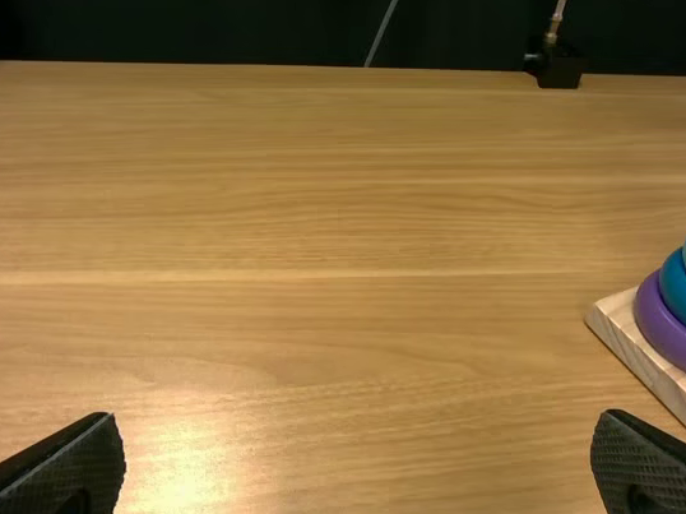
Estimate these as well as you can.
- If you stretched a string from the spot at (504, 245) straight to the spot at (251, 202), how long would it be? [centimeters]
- Looks like 18.4 cm.
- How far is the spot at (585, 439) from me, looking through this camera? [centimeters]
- 23.1 cm, roughly.
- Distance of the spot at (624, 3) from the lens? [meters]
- Around 0.562 m.
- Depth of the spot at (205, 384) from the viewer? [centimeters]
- Roughly 24.9 cm.
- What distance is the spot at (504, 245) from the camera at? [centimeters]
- Roughly 34.2 cm from the viewpoint.
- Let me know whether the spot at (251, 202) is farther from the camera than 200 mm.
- yes
